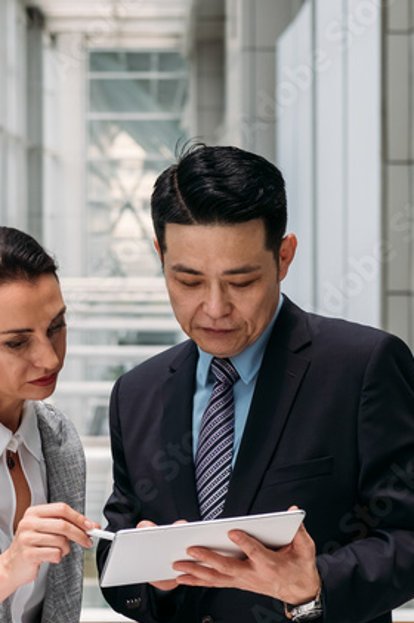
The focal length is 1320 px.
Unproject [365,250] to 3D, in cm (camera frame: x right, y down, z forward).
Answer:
(124, -47, 1032)

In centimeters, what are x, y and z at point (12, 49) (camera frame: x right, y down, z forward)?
(-425, -572, 2881)

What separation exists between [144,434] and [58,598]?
0.32 m

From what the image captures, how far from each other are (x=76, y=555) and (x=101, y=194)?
35481 mm

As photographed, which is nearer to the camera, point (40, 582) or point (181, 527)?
point (181, 527)

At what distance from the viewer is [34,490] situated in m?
2.31

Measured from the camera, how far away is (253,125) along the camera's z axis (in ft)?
58.6

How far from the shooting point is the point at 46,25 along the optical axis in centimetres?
3411

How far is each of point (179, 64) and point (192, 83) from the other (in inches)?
117

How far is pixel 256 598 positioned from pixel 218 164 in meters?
0.73

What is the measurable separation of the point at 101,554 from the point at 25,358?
76 centimetres

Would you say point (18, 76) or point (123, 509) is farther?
point (18, 76)

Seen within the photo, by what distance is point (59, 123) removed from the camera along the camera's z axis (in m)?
37.3

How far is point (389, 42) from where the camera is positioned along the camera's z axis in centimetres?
976

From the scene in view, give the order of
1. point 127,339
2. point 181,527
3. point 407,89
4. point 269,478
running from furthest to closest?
point 127,339 → point 407,89 → point 269,478 → point 181,527

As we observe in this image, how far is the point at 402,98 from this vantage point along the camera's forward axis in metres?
9.81

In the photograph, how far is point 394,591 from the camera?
2.06 metres

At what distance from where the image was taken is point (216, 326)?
7.20 feet

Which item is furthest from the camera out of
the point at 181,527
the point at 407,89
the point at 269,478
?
the point at 407,89

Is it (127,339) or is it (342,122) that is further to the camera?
(127,339)

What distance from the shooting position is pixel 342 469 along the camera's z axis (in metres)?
2.19

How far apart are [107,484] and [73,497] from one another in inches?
297

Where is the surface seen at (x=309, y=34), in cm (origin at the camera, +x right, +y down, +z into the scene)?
(105, -282, 1344)
